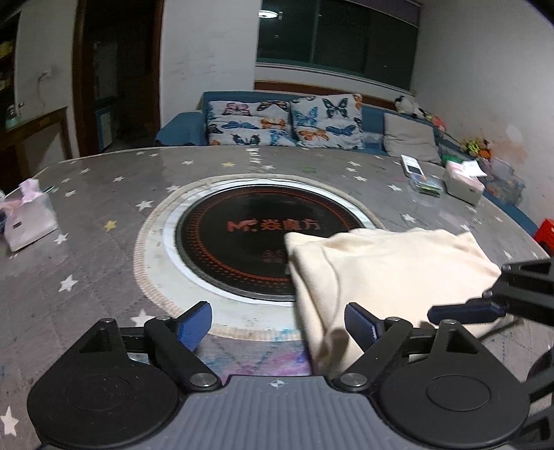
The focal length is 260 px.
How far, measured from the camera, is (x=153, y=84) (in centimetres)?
162.9

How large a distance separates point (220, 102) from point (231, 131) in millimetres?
318

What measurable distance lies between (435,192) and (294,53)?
8.794 feet

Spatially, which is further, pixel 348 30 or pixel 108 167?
pixel 348 30

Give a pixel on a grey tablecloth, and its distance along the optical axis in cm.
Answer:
(104, 194), 34.2 cm

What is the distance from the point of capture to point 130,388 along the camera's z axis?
4.8cm

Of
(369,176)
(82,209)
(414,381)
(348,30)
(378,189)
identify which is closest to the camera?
(414,381)

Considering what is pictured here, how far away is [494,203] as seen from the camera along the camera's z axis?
1378mm

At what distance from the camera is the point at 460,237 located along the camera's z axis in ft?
0.952

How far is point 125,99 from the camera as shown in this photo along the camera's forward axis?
2.837 metres

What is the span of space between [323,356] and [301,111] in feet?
6.542

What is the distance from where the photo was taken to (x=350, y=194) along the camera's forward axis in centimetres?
40.4

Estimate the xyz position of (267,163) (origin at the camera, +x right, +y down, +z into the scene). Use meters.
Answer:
(-0.021, -0.153, 0.480)

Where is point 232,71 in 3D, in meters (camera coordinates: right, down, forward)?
(-0.371, -1.393, 1.722)

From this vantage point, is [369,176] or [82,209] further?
[369,176]

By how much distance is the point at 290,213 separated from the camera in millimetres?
341

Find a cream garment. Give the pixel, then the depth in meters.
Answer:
(388,270), 0.219 meters

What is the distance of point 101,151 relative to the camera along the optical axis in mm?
2534

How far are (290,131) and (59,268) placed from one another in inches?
77.26
